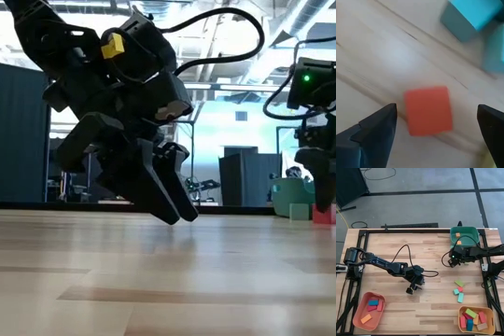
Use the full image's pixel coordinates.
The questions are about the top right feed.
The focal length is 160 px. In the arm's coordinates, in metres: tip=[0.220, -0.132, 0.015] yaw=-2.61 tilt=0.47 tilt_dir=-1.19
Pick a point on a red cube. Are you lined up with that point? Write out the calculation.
Red cube: at (428, 110)
Spot straight below the gripper: (437, 109)
Gap right in the picture ~ -0.006 m
Gap up in the picture ~ -0.001 m
Picture right, in the arm's axes = (cos(yaw), sin(yaw)) = (cos(-2.61), sin(-2.61)) = (-0.862, -0.507)
Picture up, in the arm's axes = (-sin(yaw), cos(yaw)) = (0.507, -0.862)
Move = gap right * picture right + gap up * picture up = -0.006 * (-0.862, -0.507) + (-0.001) * (0.507, -0.862) = (0.005, 0.004) m
New position = tip + move = (0.220, -0.132) + (0.005, 0.004) = (0.225, -0.128) m
Distance to move = sqrt(0.005**2 + 0.004**2) = 0.006 m
Lined up (within 0.02 m)? 0.006 < 0.02, so yes
